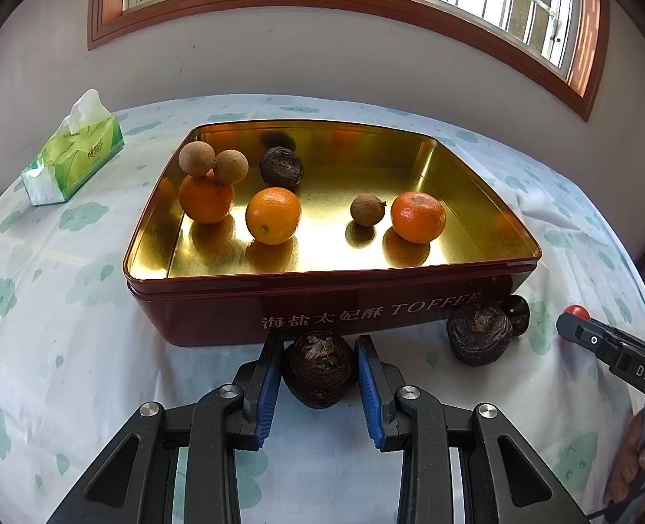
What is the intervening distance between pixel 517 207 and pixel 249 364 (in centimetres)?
32.6

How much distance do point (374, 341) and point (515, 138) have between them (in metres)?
0.81

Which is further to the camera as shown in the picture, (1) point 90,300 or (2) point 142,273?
(1) point 90,300

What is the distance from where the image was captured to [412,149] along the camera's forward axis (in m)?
0.25

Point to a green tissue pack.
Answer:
(73, 156)

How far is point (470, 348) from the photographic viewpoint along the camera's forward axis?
120 mm

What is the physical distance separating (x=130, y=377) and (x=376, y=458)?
12.7 cm

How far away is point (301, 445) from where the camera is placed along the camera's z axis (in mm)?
97

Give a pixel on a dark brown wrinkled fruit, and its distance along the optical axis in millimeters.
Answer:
(320, 371), 103 millimeters

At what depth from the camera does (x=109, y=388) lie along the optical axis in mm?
94

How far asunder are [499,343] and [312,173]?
21.0cm

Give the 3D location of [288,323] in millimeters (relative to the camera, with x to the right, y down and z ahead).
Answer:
(-15, 27, 116)

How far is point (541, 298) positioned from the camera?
0.17 meters

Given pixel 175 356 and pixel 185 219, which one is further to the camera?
pixel 185 219

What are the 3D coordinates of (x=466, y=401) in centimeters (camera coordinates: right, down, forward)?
(7.8, 7.4, 11.5)

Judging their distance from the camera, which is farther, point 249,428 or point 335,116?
point 335,116

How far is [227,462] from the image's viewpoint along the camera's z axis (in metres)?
0.05

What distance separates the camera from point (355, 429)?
0.10 metres

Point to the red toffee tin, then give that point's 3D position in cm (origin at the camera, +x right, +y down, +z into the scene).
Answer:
(213, 308), at (-4.3, 1.8, 9.7)

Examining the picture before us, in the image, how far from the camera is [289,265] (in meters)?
0.17
